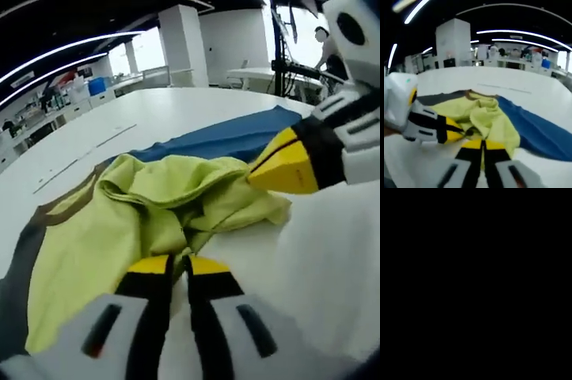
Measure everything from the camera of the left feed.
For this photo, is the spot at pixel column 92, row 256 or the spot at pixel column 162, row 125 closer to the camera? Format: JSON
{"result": "spot at pixel column 92, row 256"}
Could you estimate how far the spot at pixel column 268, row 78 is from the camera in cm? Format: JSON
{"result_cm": 139.1}
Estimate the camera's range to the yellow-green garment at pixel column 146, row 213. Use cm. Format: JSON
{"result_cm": 14.6}
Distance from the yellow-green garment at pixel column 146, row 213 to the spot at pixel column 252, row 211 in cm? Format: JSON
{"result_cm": 9.2}
